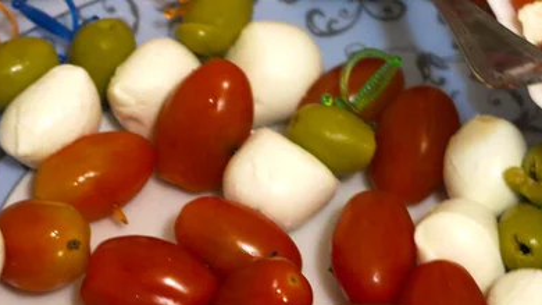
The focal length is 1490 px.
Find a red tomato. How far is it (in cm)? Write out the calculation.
Location: (148, 283)
Endpoints: (86, 272), (213, 297)
Size in the image = √((213 - 86)² + (297 - 272)²) = 129 px
True size ≈ 3.3 cm
Depth = focal length · true size / size in the image = 1490 · 3.3 / 129 = 38.1 cm
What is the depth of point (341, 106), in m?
0.415
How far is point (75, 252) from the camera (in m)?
0.387
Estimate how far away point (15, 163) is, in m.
0.417
